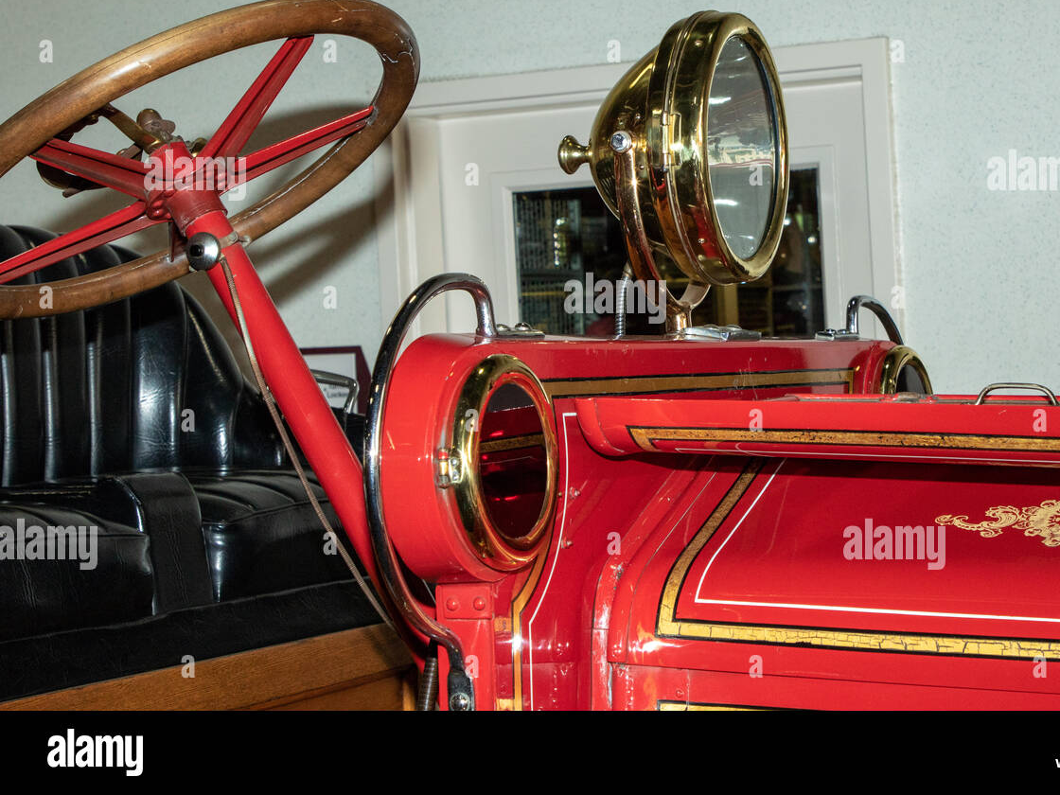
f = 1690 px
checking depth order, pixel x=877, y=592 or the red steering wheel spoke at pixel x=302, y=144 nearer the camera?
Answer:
It's pixel x=877, y=592.
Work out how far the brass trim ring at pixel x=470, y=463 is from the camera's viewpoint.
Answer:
Estimated at 1.35 m.
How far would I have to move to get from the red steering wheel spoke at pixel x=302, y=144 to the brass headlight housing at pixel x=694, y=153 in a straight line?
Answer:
Around 0.39 m.
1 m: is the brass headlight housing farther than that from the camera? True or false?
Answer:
True.
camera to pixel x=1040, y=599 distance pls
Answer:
The depth is 1.36 m.
